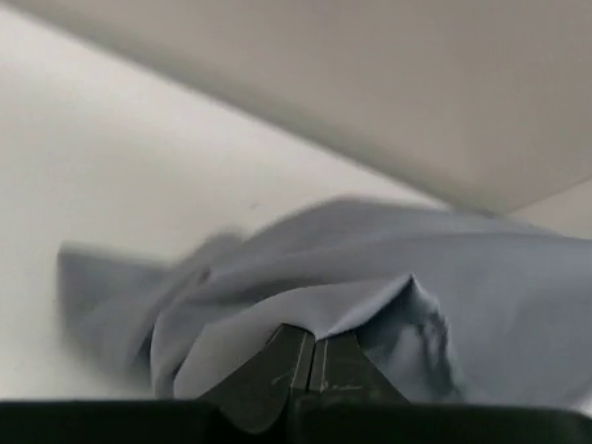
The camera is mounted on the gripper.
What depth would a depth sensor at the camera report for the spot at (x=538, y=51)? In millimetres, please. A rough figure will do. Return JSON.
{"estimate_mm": 670}
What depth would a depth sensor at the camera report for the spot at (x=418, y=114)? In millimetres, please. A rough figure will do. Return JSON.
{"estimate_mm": 800}
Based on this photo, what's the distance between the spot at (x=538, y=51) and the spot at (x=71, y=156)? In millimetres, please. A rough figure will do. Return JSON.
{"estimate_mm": 603}
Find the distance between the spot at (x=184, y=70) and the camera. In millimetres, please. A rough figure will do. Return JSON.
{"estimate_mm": 737}
